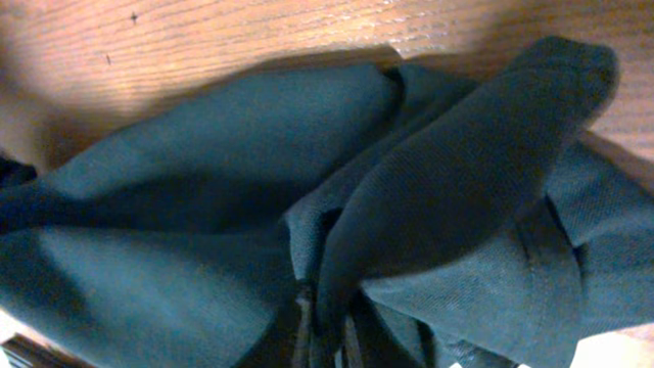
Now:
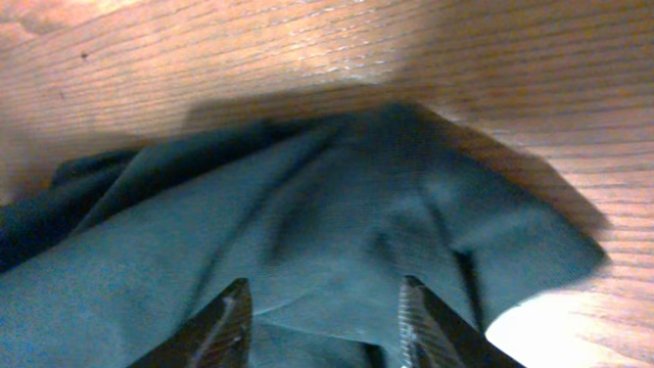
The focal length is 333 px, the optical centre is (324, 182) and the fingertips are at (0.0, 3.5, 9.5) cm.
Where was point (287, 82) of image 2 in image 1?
[357, 50]
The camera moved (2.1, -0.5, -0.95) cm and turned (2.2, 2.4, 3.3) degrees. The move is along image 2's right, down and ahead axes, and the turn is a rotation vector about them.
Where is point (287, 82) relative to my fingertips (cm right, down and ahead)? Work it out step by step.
Same point in image 1: (357, 50)
Lens distortion: small
With the camera's turn undone = (357, 50) rotated by (-2.2, -2.4, -3.3) degrees = (335, 64)
Shift in x = 335 - 287 = 48 px
Pixels from centre = 335 - 324 = 11 px
Depth = (focal length · move right - pixels from centre · move ahead) / shift = (333 · 2.1 - 11 · (-0.95)) / 48 = (699.3 - (-10.45)) / 48 = 709.75 / 48 = 14.8 cm
Right of the camera = (x - centre x) · depth / focal length = (287 - 324) · 14.8 / 333 = -1.6 cm
Down from the camera = (y - centre y) · depth / focal length = (82 - 182) · 14.8 / 333 = -4.4 cm
Offset = (right, down, depth) - fingertips = (-1.6, -4.4, 14.8) - (0.0, 3.5, 9.5) = (-1.6, -7.9, 5.3) cm
Is that point where the fingertips would close? no
